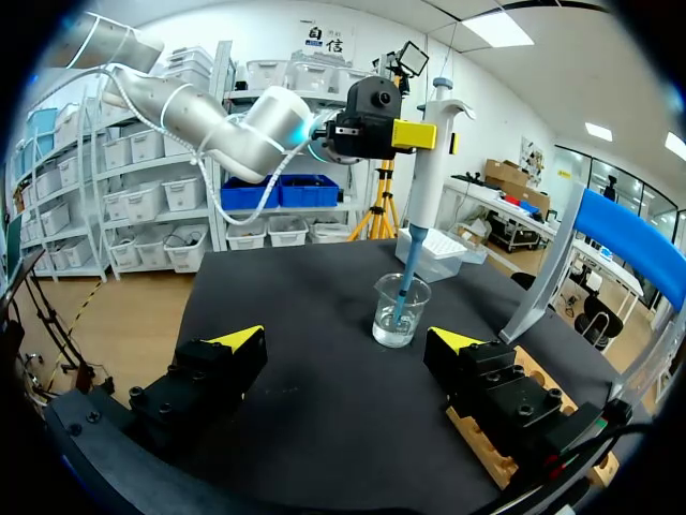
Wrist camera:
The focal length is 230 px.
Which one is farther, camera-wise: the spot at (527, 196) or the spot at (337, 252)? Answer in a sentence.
The spot at (527, 196) is further away.
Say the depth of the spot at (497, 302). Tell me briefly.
About 37.4 centimeters.
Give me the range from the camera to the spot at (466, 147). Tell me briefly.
About 250.6 centimeters from the camera.
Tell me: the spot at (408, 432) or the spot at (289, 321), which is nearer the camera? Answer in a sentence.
That's the spot at (408, 432).
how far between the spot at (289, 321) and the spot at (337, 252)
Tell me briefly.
Roughly 23.1 centimeters in a straight line.
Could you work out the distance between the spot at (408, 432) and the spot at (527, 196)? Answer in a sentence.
I get 325.8 centimeters.
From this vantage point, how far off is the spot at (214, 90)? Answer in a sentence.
I'd say 102.0 centimeters.
